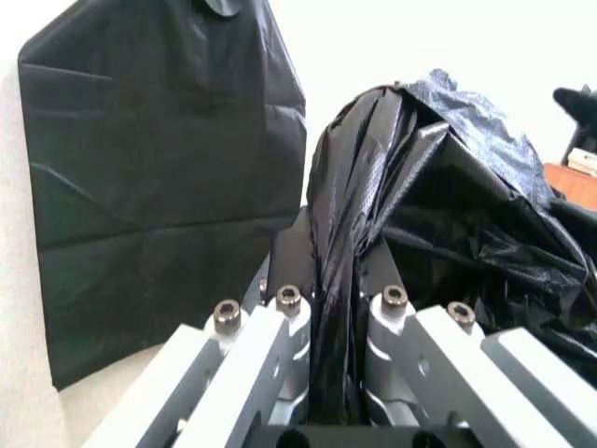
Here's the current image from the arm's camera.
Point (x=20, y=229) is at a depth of 281 millimeters.
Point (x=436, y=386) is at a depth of 71 millimeters.
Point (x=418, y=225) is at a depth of 166 millimeters.
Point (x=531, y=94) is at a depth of 1033 millimeters.
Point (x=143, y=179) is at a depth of 317 millimeters.
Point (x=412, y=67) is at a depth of 570 millimeters.
